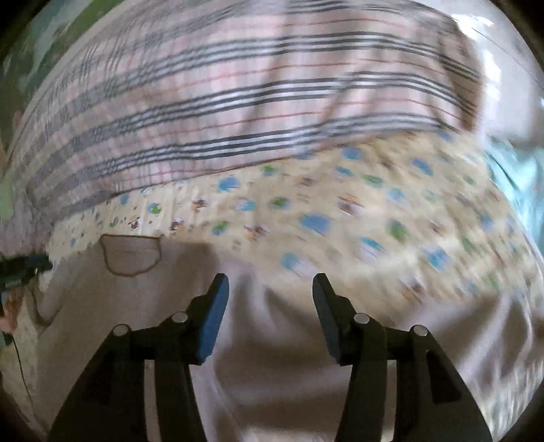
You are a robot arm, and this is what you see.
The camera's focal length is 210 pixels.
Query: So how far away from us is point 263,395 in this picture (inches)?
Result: Depth: 5.3 inches.
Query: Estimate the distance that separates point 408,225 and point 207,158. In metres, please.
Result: Straight line: 0.332 metres.
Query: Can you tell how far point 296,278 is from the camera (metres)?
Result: Roughly 0.218 metres from the viewpoint.
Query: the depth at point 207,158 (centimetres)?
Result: Looks like 34.7 centimetres.
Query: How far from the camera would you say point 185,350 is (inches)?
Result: It's about 2.4 inches away.
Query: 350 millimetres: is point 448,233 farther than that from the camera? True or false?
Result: False.
